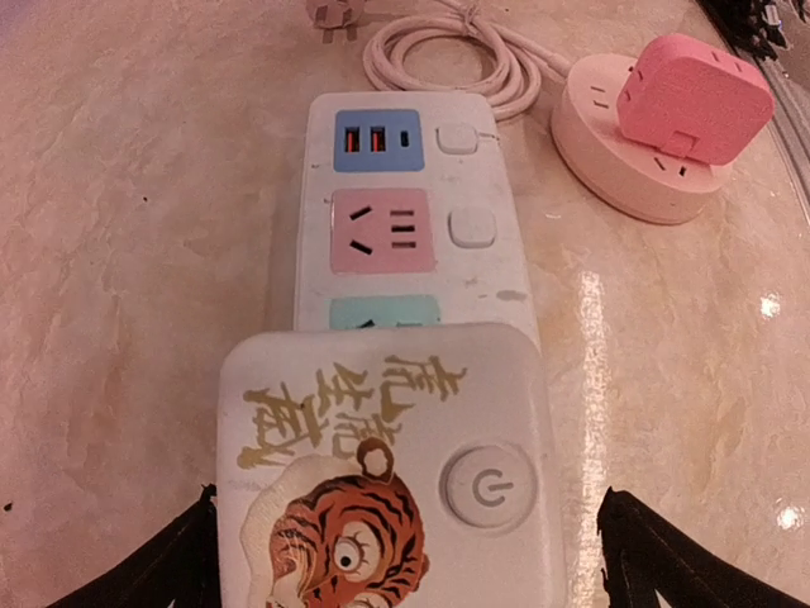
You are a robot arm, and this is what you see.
If this image had been mistakenly mirrored left-to-right, on which side of the white power strip @ (x=405, y=215) would the pink cube adapter @ (x=692, y=95) appear, left or right?
left
If the picture were mirrored horizontally, on which side of the white power strip @ (x=405, y=215) would the pink cube adapter @ (x=692, y=95) show up, left or right?
left
Is the pink round socket @ (x=634, y=158) neither right of the centre nor in the exact middle of the photo?
no
In standard image coordinates, where y grows downward, which of the white power strip @ (x=405, y=215) or the pink cube adapter @ (x=692, y=95) has the larger y value?
the white power strip
